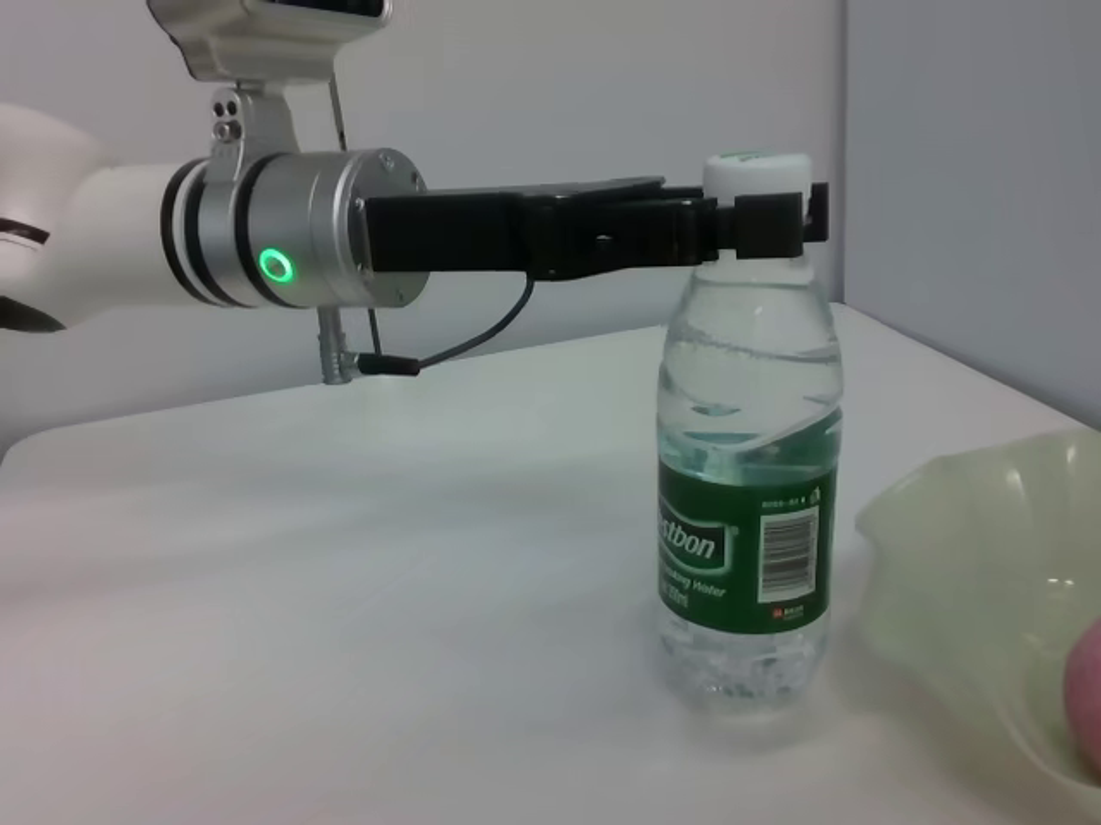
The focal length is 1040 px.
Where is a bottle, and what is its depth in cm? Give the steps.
Location: (750, 365)
Opposite edges: (659, 478), (834, 484)
Apparent size = sqrt((834 - 659)^2 + (484 - 478)^2) = 175 px
Actual size ≈ 5.6 cm
Depth = focal length * actual size / apparent size = 1040 * 5.6 / 175 = 33.3 cm
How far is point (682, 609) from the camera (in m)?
0.359
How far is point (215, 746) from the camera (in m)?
0.384
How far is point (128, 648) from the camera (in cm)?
44.7
